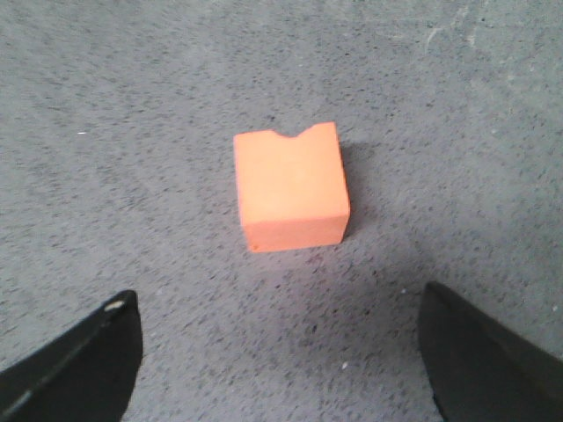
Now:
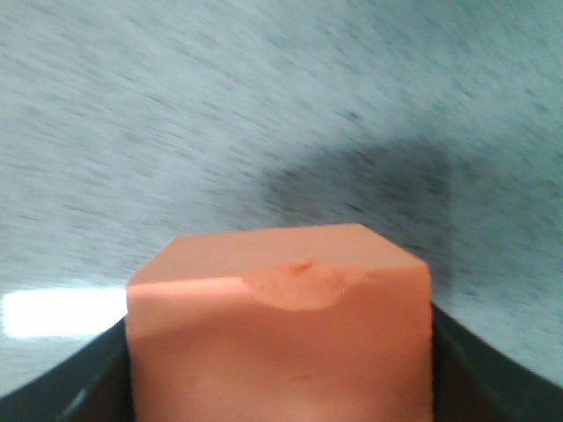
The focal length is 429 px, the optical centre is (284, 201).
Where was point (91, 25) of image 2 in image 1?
[118, 84]
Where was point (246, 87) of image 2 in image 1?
[199, 109]
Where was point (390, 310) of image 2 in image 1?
moved
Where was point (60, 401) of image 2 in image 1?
on the gripper
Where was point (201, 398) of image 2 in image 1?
moved
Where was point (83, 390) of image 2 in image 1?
on the gripper
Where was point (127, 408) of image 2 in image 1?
on the gripper
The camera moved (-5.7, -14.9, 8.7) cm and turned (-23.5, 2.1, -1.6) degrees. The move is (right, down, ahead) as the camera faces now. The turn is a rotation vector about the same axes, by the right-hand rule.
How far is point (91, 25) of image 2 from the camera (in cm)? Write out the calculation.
Match in image 1: (118, 84)
Lens distortion: small
Without the rotation = (118, 84) rotated by (23.5, -2.1, 1.6) degrees = (63, -155)
Shift in y = -155 − 25 = -180 px
Pixels from centre = -155 − 201 = -356 px
Depth = (focal length × move down − pixels from centre × move ahead) / shift = (429 × (-14.9) − (-356) × 8.7) / (-180) = (-6392.1 − (-3097.2)) / (-180) = -3294.9 / (-180) = 18.3 cm
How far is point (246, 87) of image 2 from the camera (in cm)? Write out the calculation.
Match in image 1: (199, 109)
Lens distortion: small
Without the rotation = (199, 109) rotated by (23.5, -2.1, 1.6) degrees = (169, -112)
Shift in y = -112 − 87 = -199 px
Pixels from centre = -112 − 201 = -313 px
Depth = (focal length × move down − pixels from centre × move ahead) / shift = (429 × (-14.9) − (-313) × 8.7) / (-199) = (-6392.1 − (-2723.1)) / (-199) = -3669 / (-199) = 18.4 cm
